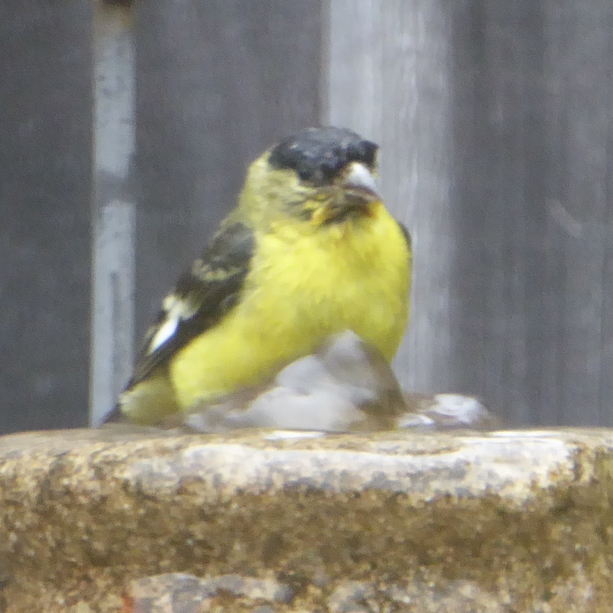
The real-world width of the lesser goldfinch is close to 4.6 cm.
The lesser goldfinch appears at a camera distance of 37.4 cm.
